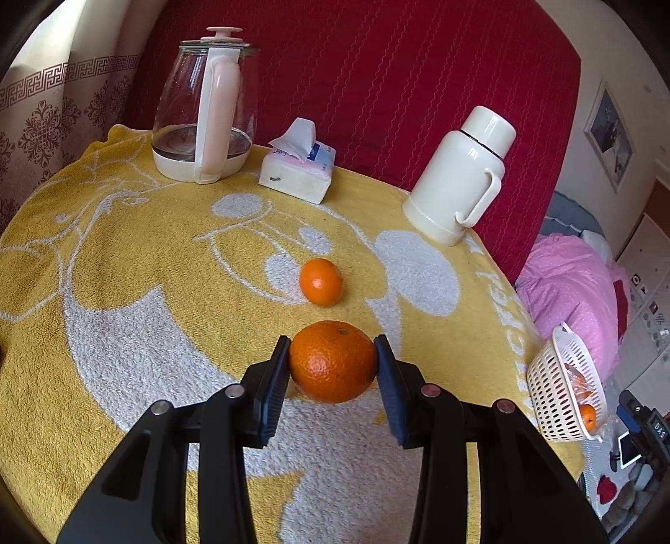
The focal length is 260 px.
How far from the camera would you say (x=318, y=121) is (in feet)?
2.144

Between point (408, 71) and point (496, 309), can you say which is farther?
point (408, 71)

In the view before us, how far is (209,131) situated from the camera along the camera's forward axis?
8.01 inches

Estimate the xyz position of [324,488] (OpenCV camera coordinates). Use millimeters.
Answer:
(-5, 132, 120)

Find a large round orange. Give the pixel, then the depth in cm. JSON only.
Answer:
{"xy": [333, 360], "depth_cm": 10.0}

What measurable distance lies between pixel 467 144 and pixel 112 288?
1.538 ft

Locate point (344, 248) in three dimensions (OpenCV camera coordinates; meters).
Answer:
(0.013, -0.031, 0.287)

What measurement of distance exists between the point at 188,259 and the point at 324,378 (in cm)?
16.8

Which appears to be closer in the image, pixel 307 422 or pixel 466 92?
pixel 307 422

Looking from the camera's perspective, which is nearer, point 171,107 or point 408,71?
point 171,107

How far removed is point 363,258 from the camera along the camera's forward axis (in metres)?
0.290

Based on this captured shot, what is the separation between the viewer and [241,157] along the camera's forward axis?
310 mm

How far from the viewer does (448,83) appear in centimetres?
61.8

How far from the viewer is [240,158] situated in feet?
1.015

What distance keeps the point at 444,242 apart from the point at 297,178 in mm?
266

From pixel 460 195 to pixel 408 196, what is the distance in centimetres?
10.9

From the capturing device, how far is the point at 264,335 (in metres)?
0.185

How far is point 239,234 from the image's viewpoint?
23.8 cm
